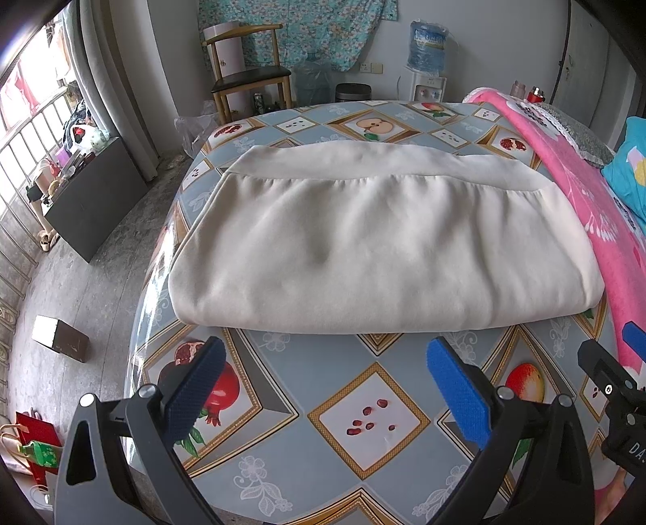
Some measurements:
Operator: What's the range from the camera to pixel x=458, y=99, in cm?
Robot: Around 142.2cm.
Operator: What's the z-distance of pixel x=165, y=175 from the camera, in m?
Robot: Around 1.203m.
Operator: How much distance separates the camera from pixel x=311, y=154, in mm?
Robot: Around 301mm.
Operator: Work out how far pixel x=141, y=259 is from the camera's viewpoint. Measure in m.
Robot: Around 0.880m.
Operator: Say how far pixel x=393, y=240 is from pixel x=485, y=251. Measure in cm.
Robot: Around 9.6cm.
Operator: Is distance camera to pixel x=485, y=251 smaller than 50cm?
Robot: Yes.
